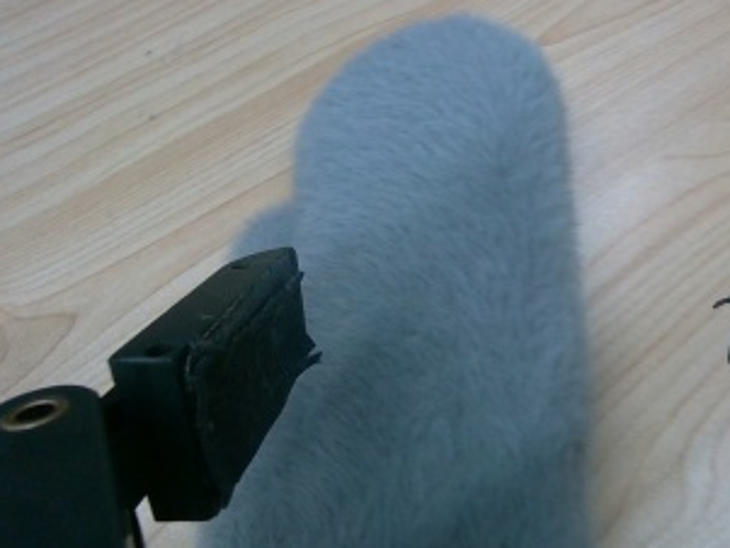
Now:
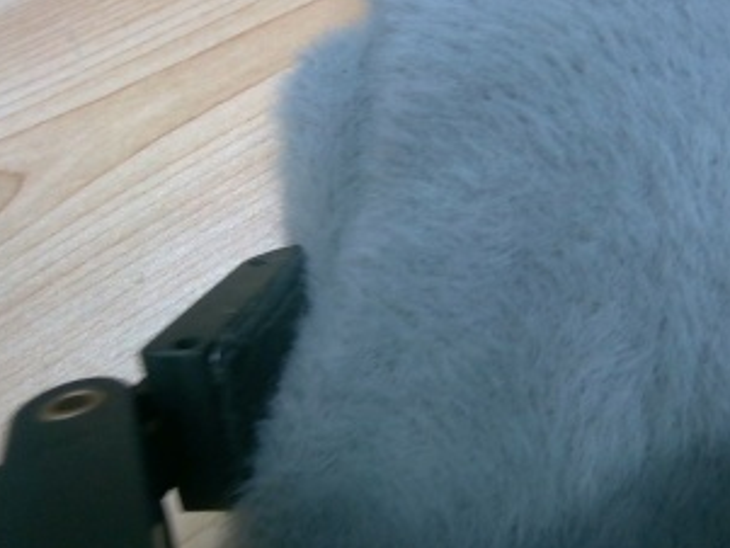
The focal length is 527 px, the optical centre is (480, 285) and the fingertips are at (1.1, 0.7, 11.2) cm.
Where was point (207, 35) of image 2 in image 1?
[203, 205]
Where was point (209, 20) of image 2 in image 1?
[204, 195]
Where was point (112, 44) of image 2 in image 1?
[137, 217]
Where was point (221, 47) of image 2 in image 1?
[213, 213]
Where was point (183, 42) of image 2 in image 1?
[186, 212]
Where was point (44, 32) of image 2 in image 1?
[91, 213]
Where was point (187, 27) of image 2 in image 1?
[189, 201]
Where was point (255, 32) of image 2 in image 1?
[236, 200]
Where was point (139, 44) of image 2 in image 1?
[156, 216]
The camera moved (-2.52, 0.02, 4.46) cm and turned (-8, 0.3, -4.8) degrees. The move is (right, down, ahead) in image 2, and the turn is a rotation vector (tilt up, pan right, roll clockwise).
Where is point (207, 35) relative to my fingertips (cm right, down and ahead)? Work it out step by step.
In image 1: (203, 205)
Lens distortion: small
Corrected for the turn = (203, 205) rotated by (8, -0.3, 4.8) degrees = (201, 103)
Disparity in y = 103 − 35 = 68 px
Pixels from centre = 103 − 285 = -182 px
Depth = (focal length × move down − pixels from centre × move ahead) / disparity = (527 × 0.02 − (-182) × 4.46) / 68 = (10.54 − (-811.72)) / 68 = 822.26 / 68 = 12.1 cm
Right of the camera = (x − centre x) × depth / focal length = (207 − 480) × 12.1 / 527 = -6.3 cm
Down from the camera = (y − centre y) × depth / focal length = (35 − 285) × 12.1 / 527 = -5.7 cm
From the fingertips = (right, down, depth) − fingertips = (-6.3, -5.7, 12.1) − (1.1, 0.7, 11.2) = (-7.4, -6.4, 0.9) cm
Between the fingers? no
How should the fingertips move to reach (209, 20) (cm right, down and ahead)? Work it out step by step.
In image 1: (204, 195)
Lens distortion: small
Corrected for the turn = (204, 195) rotated by (8, -0.3, 4.8) degrees = (202, 92)
Disparity in y = 92 − 20 = 72 px
Pixels from centre = 92 − 285 = -193 px
Depth = (focal length × move down − pixels from centre × move ahead) / disparity = (527 × 0.02 − (-193) × 4.46) / 72 = (10.54 − (-860.78)) / 72 = 871.32 / 72 = 12.1 cm
Right of the camera = (x − centre x) × depth / focal length = (209 − 480) × 12.1 / 527 = -6.2 cm
Down from the camera = (y − centre y) × depth / focal length = (20 − 285) × 12.1 / 527 = -6.1 cm
From the fingertips = (right, down, depth) − fingertips = (-6.2, -6.1, 12.1) − (1.1, 0.7, 11.2) = (-7.3, -6.8, 0.9) cm
Between the fingers? no
